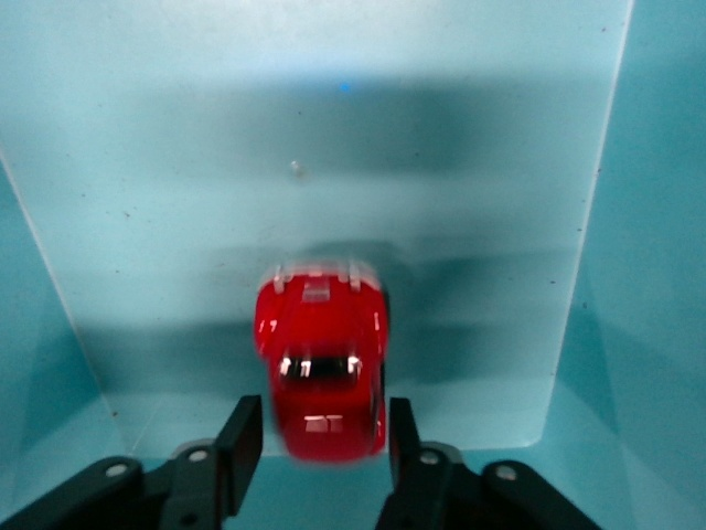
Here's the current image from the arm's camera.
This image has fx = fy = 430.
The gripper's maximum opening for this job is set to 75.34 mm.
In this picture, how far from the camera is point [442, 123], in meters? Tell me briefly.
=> Close to 0.151 metres.
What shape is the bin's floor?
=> It looks like a four-sided shape with mostly straight edges.
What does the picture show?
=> A red toy car sits in a light blue bin, with two black gripper fingers at the bottom of the view.
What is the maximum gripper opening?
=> The maximum gripper opening is 75.34 mm.
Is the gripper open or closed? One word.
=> Open
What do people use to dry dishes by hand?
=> A dish towel
